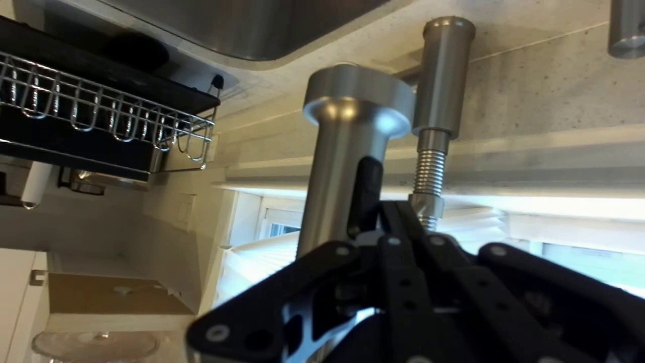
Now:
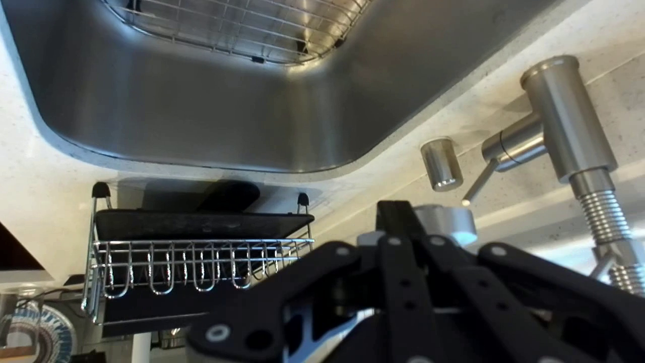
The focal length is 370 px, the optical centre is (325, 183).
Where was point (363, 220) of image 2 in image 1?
[278, 124]
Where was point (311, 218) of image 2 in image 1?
[218, 102]
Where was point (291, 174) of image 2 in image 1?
[208, 50]
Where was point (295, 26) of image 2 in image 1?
out of view
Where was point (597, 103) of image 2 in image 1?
[483, 78]
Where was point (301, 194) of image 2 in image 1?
[217, 76]
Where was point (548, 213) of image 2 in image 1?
[410, 162]
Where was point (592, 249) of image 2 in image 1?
[409, 195]
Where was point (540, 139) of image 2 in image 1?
[415, 90]
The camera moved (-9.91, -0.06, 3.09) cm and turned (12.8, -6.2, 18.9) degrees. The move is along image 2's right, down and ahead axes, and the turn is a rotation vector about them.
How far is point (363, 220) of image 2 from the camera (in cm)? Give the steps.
In image 1: (278, 124)
Lens distortion: small
Without the rotation = (278, 124) rotated by (-12.8, 6.2, -18.9) degrees = (315, 218)
Disparity in x = 315 − 363 = -48 px
Pixels from centre = 315 − 325 = -10 px
Depth = (focal length × move right − pixels from centre × move ahead) ÷ disparity = (370 × (-9.91) − (-10) × 3.09) ÷ (-48) = (-3666.7 − (-30.9)) ÷ (-48) = -3635.8 ÷ (-48) = 75.7 cm
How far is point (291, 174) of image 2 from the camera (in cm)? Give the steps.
In image 1: (208, 50)
Lens distortion: small
Without the rotation = (208, 50) rotated by (-12.8, 6.2, -18.9) degrees = (233, 174)
Disparity in x = 233 − 291 = -58 px
Pixels from centre = 233 − 325 = -92 px
Depth = (focal length × move right − pixels from centre × move ahead) ÷ disparity = (370 × (-9.91) − (-92) × 3.09) ÷ (-58) = (-3666.7 − (-284.28)) ÷ (-58) = -3382.42 ÷ (-58) = 58.3 cm
